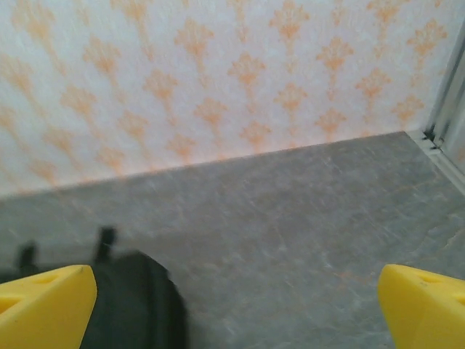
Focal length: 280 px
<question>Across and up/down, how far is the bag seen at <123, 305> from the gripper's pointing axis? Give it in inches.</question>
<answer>Left by 4.0 inches, down by 5.9 inches</answer>
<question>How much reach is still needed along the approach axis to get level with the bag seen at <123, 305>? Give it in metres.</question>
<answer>0.109 metres</answer>
